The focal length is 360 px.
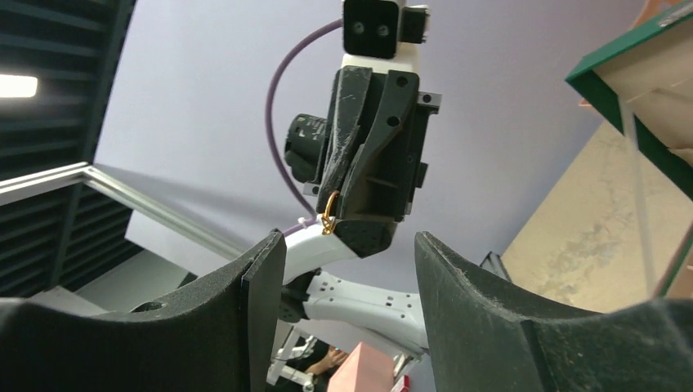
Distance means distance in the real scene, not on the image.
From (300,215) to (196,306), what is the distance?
758 millimetres

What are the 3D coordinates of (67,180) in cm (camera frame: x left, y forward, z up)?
(67.7, 83.0, 5.0)

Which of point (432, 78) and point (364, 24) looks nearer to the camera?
point (364, 24)

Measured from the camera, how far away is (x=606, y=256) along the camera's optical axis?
0.466 m

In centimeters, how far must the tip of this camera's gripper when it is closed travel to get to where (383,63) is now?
16.7

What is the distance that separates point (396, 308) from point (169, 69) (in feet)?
2.242

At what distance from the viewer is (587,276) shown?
481 millimetres

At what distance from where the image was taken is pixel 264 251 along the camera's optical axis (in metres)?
0.115

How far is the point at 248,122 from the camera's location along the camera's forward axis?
76.9 cm

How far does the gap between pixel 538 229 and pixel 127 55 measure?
923 mm

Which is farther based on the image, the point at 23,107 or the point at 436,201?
the point at 23,107

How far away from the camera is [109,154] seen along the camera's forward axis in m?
0.870

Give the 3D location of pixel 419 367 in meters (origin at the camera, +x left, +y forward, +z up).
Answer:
(-0.150, 0.797, -0.372)

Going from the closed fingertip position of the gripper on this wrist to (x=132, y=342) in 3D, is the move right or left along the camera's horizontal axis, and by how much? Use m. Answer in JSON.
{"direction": "left", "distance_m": 0.029}

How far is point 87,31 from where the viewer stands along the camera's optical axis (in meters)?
2.896

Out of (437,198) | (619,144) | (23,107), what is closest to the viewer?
(619,144)

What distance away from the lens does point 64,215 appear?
136.78 inches

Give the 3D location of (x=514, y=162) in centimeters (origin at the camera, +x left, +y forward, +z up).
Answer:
(-31.9, 70.0, 7.9)

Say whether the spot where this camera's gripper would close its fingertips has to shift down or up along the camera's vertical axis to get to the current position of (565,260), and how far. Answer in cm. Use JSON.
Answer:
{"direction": "down", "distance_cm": 7.6}

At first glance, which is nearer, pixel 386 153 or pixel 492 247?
pixel 386 153

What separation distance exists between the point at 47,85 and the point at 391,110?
3.566 metres

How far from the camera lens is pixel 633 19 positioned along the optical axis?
59.3 centimetres

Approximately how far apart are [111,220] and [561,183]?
15.448ft

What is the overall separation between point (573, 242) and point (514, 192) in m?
0.195

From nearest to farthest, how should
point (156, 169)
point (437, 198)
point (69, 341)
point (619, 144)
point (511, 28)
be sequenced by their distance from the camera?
point (69, 341)
point (619, 144)
point (511, 28)
point (437, 198)
point (156, 169)

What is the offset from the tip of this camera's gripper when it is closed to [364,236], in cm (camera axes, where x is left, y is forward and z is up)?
(-1.4, 23.2, -2.2)

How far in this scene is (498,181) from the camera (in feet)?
2.352
